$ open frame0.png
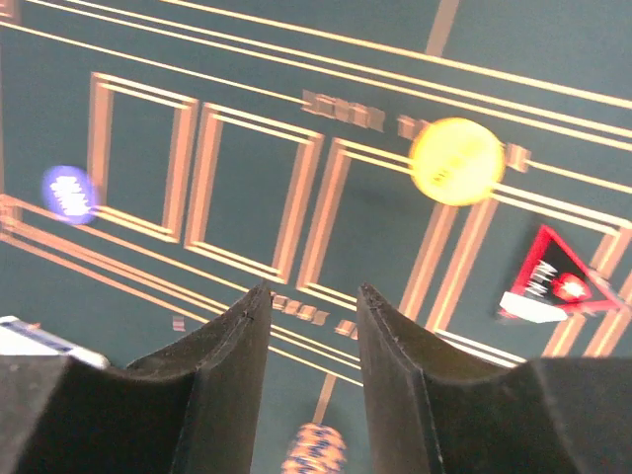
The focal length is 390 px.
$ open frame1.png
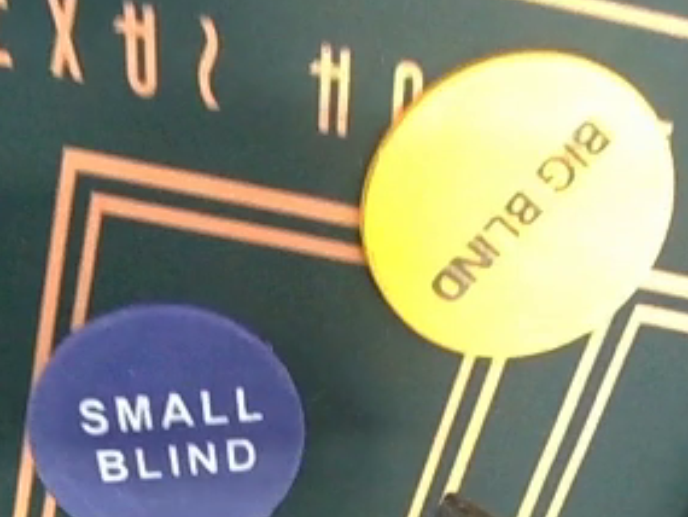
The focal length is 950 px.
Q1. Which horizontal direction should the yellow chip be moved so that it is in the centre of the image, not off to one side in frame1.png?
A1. left

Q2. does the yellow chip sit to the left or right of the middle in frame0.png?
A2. right

